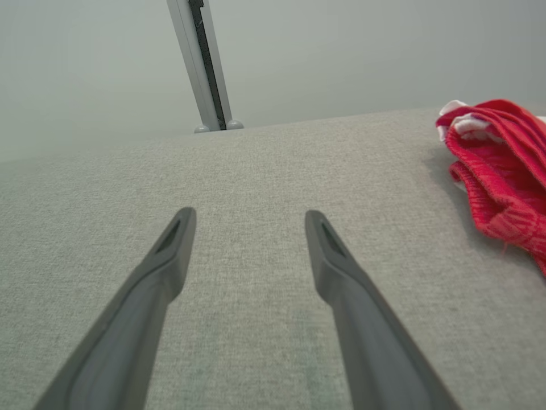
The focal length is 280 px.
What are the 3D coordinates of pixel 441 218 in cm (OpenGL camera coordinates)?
(10.7, -0.9, -18.4)

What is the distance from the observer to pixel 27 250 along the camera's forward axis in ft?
0.656

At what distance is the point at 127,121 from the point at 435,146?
62.1 cm

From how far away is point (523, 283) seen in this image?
0.147 metres

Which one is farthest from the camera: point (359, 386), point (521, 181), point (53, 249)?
point (53, 249)

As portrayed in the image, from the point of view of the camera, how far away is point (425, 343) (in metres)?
0.130

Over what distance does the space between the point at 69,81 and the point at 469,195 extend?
2.379 feet

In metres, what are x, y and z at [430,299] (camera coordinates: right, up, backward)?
(0.079, -0.048, -0.145)

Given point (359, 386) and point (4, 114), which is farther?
point (4, 114)

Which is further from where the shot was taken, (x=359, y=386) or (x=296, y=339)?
(x=296, y=339)

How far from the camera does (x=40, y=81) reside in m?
0.553

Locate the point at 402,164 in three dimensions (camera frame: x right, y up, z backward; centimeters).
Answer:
(10.5, 3.3, -23.4)

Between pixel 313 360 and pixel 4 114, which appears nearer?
pixel 313 360

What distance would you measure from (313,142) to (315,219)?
19.6 cm

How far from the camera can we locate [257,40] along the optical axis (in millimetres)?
531

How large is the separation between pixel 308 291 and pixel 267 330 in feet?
0.099

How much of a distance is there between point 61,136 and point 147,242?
64.9 centimetres

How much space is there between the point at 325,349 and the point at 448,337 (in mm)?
57

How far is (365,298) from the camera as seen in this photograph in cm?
7.3

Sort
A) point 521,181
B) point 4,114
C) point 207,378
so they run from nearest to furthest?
1. point 207,378
2. point 521,181
3. point 4,114

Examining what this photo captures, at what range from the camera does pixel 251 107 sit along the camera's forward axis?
0.619 metres

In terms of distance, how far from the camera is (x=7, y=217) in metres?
0.239

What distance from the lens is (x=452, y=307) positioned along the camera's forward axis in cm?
14.1
